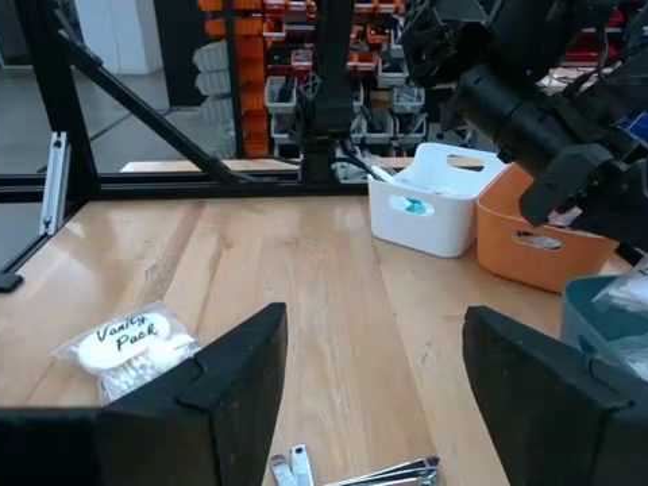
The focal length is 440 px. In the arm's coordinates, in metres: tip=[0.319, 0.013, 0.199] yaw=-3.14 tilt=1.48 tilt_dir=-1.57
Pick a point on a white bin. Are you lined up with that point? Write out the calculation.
White bin: pixel (438, 203)
Going straight down, the gripper lands: below the image
Offset right in the image: about 0.110 m
Offset up in the image: about 0.375 m
Image right, in the arm's axes = (cos(yaw), sin(yaw)) = (cos(-3.14), sin(-3.14)) = (-1.000, -0.002)
Image up, in the arm's axes = (-sin(yaw), cos(yaw)) = (0.002, -1.000)
Move = offset right * image right + offset up * image up = 0.110 * (-1.000, -0.002) + 0.375 * (0.002, -1.000) = (-0.109, -0.375) m
New position = tip + move = (0.319, 0.013) + (-0.109, -0.375) = (0.210, -0.362) m
Distance to move = sqrt((-0.109)^2 + (-0.375)^2) = 0.391 m
Lined up (within 0.02 m)? 0.391 >= 0.02, so no
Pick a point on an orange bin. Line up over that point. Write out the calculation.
Orange bin: pixel (544, 243)
Going straight down, the gripper lands: below the image
Offset right in the image: about 0.204 m
Offset up in the image: about 0.309 m
Image right, in the arm's axes = (cos(yaw), sin(yaw)) = (cos(-3.14), sin(-3.14)) = (-1.000, -0.002)
Image up, in the arm's axes = (-sin(yaw), cos(yaw)) = (0.002, -1.000)
Move = offset right * image right + offset up * image up = 0.204 * (-1.000, -0.002) + 0.309 * (0.002, -1.000) = (-0.203, -0.309) m
New position = tip + move = (0.319, 0.013) + (-0.203, -0.309) = (0.116, -0.296) m
Distance to move = sqrt((-0.203)^2 + (-0.309)^2) = 0.370 m
Lined up already (within 0.02 m)? 0.370 >= 0.02, so no
